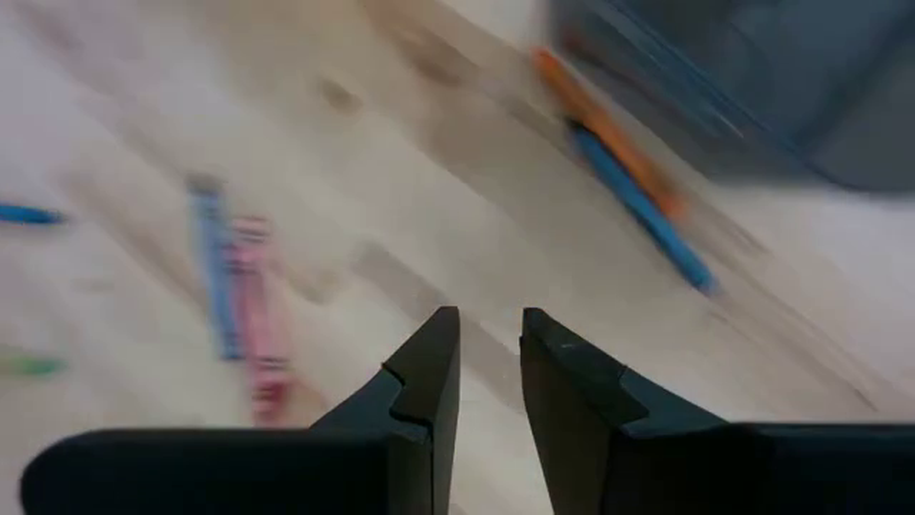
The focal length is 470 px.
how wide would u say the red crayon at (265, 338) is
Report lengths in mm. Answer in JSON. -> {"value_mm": 20}
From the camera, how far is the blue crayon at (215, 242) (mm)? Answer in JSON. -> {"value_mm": 226}
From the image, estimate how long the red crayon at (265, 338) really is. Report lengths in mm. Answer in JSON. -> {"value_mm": 97}
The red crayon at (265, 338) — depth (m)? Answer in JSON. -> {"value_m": 0.219}
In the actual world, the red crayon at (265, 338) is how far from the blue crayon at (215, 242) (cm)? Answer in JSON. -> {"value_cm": 5.3}
